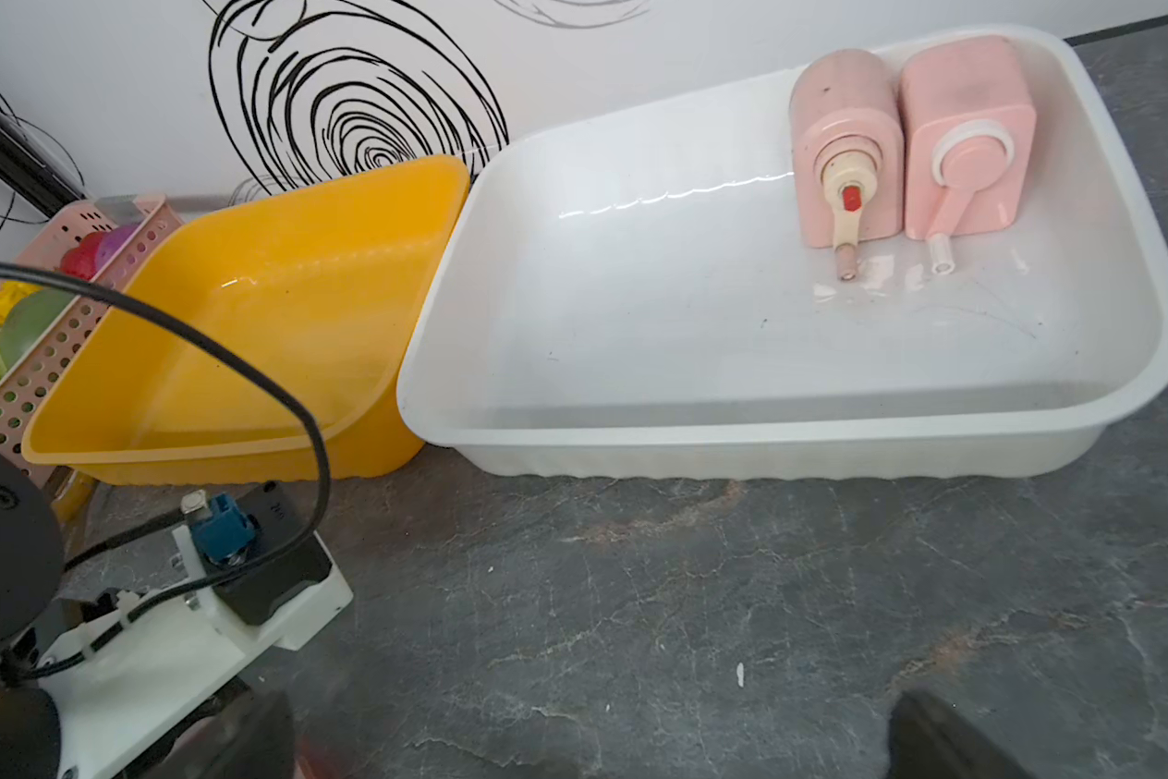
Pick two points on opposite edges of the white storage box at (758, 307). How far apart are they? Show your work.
Physical span ~ 35.2 cm
Endpoints: (398, 394), (1153, 214)
Apparent span = sqrt((1153 - 398)**2 + (394 - 214)**2) = 776 px
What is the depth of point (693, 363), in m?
0.372
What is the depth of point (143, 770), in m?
0.199
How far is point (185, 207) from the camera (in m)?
0.758
